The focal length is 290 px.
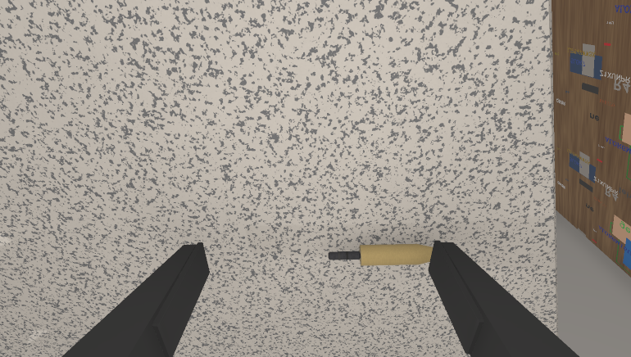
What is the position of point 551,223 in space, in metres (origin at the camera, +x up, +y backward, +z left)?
(-0.019, -0.121, -0.100)

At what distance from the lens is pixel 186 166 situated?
0.370 feet

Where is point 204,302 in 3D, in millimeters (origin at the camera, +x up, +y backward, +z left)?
(-65, -155, 58)

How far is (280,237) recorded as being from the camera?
0.13 meters

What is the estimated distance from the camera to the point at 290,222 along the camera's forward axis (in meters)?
0.12

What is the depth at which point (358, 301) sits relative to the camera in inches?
5.96

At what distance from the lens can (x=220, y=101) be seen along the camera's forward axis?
0.10m

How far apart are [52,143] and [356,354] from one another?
183mm

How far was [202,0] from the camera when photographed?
84 mm

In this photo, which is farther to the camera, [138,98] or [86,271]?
[86,271]

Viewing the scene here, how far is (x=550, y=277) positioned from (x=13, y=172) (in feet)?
0.78

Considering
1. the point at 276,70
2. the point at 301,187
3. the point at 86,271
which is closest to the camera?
the point at 276,70

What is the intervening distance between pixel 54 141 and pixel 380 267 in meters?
0.14

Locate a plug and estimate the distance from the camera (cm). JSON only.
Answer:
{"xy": [387, 255], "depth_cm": 12.3}

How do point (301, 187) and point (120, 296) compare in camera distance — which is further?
point (120, 296)

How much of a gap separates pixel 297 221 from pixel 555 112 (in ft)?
2.52

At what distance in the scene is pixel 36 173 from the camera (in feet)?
0.38

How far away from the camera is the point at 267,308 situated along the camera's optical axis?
15.6cm
